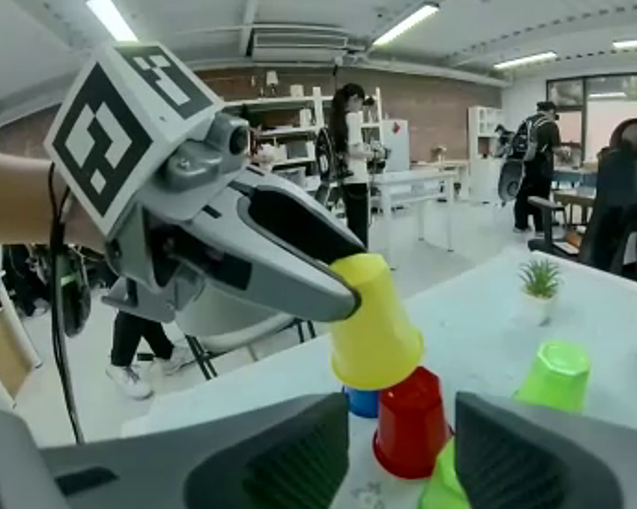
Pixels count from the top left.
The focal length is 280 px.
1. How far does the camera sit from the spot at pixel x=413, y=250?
Approximately 2.72 meters
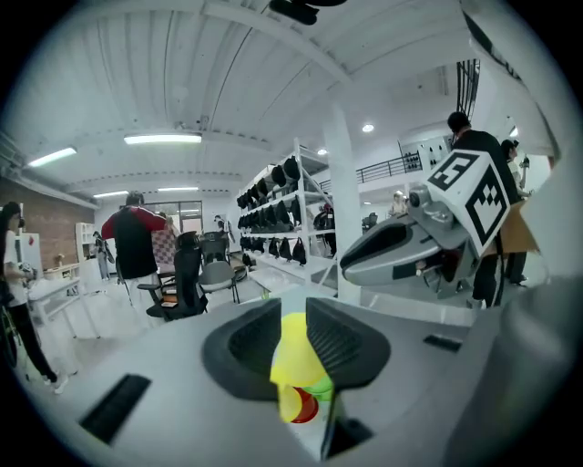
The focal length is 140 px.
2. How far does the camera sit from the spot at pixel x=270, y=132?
Approximately 2.24 meters
